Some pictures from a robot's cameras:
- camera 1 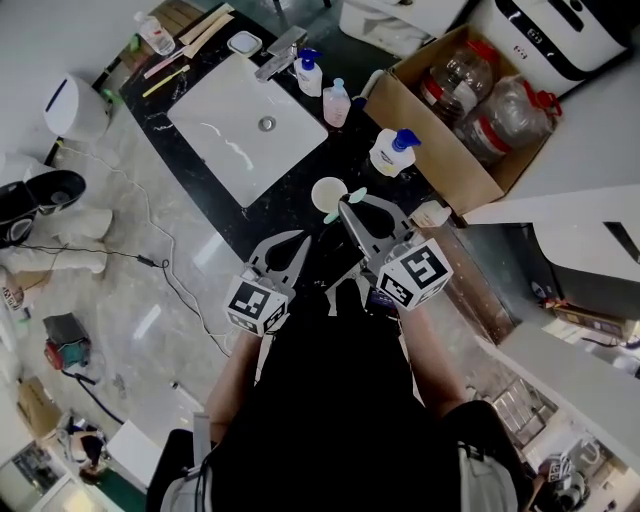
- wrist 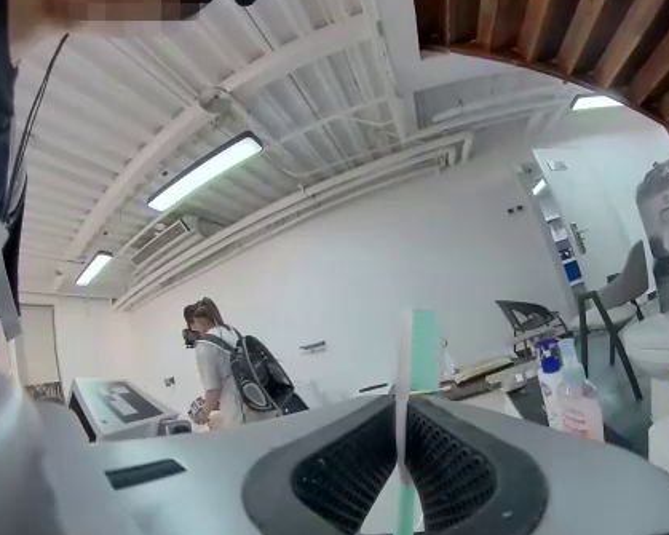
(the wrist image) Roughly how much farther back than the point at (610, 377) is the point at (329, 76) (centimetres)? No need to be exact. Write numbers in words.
eighty-three centimetres

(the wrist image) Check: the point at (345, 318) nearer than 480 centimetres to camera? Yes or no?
yes

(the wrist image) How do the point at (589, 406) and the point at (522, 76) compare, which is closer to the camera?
the point at (589, 406)

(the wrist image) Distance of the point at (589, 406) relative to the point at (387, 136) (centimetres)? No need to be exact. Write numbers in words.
two hundred sixty-seven centimetres

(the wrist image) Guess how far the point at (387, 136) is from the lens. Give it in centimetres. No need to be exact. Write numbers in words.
two hundred thirty-one centimetres

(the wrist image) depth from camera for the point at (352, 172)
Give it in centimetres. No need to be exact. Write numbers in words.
two hundred thirty-eight centimetres

